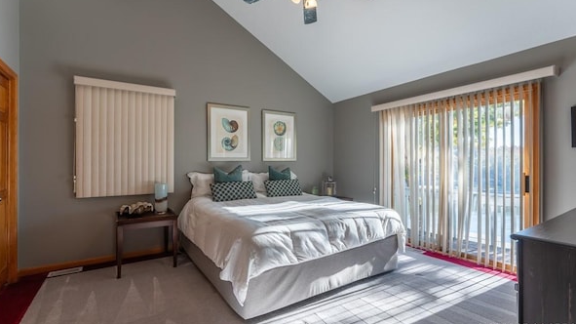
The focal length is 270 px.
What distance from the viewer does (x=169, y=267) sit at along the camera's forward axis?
10.4ft

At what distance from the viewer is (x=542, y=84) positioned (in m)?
2.91

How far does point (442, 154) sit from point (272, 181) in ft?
8.11

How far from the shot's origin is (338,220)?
262 centimetres

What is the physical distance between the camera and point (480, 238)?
334 cm

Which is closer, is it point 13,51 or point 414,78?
point 13,51

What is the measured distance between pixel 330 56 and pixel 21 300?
15.5 ft

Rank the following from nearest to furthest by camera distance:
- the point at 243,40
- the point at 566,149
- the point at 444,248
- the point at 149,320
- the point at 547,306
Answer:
the point at 547,306 → the point at 149,320 → the point at 566,149 → the point at 444,248 → the point at 243,40

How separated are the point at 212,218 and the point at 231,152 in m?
1.75

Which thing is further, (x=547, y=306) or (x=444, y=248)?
(x=444, y=248)

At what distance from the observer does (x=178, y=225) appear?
12.1ft

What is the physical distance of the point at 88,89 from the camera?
321cm

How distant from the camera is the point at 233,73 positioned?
14.3 ft

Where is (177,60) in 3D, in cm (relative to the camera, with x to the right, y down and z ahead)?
(-161, -148, 387)

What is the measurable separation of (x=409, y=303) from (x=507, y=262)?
1.63 m

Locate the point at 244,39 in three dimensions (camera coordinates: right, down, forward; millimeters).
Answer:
(-740, -2055, 4473)

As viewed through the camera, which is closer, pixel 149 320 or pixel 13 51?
pixel 149 320

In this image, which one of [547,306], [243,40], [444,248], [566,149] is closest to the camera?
[547,306]

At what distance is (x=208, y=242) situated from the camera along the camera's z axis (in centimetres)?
262

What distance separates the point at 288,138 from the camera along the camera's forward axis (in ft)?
16.3

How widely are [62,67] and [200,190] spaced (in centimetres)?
222

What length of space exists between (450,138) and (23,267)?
17.7 feet

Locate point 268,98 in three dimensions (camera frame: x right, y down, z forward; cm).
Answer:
(-35, -113, 474)
